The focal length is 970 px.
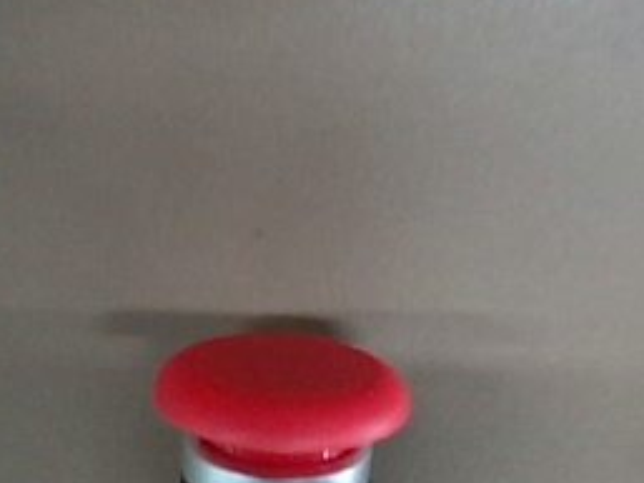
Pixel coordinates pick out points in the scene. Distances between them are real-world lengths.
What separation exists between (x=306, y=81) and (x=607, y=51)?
0.05m

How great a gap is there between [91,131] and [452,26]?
5.8 cm

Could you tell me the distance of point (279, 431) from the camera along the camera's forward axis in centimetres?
13.2

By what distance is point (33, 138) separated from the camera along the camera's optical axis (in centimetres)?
15.0

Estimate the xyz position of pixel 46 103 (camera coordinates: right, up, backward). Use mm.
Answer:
(-42, 21, -148)

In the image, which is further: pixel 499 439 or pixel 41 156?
pixel 499 439

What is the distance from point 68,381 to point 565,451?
0.09 metres

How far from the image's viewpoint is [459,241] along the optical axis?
6.34 inches

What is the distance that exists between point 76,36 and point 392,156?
0.170 ft

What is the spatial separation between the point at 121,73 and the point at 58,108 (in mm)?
11

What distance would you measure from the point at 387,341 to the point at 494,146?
0.125ft

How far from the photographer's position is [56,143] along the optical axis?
15.1cm

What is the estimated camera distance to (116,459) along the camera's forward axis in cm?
17.1

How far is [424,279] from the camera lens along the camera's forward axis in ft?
0.54

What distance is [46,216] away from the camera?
155mm

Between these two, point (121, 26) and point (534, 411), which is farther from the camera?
point (534, 411)

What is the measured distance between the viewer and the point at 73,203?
6.07 inches

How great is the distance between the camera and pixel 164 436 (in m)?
0.17

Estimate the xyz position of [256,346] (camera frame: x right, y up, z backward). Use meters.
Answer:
(-0.010, -0.016, -0.153)

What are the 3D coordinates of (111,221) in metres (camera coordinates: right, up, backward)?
(-0.034, 0.003, -0.156)
